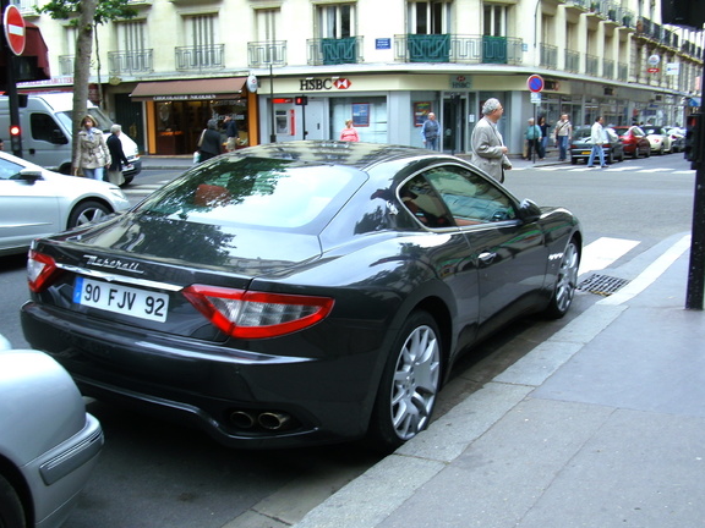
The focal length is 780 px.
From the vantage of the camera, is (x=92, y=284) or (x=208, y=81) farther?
(x=208, y=81)

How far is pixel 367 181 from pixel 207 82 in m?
33.5

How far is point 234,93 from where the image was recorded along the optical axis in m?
35.0

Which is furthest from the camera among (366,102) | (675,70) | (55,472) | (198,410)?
(675,70)

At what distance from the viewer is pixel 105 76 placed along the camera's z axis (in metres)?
38.8

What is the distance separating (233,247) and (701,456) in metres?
2.31

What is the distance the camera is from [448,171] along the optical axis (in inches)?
194

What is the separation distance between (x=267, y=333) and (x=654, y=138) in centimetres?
3933

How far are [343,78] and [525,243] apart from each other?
29.8 m

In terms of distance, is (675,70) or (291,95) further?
(675,70)

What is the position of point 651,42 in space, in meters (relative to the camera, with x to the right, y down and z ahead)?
(20.91, -15.52, 54.89)

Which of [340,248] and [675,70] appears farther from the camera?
[675,70]

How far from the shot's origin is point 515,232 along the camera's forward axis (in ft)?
17.0

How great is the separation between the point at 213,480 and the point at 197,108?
35.0 metres

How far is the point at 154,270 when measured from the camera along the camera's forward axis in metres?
3.36

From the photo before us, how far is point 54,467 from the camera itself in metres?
2.53

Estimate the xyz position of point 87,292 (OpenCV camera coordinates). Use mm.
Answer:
(-1214, 132, 3575)

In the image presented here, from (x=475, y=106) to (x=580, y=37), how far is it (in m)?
11.2

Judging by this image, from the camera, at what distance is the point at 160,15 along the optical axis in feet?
121

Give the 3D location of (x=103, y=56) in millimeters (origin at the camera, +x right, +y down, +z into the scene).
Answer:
(-12382, -10314, 38792)

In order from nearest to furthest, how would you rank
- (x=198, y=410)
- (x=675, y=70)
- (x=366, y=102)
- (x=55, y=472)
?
(x=55, y=472), (x=198, y=410), (x=366, y=102), (x=675, y=70)

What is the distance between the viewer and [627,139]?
34.8 m

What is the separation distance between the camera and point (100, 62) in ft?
129
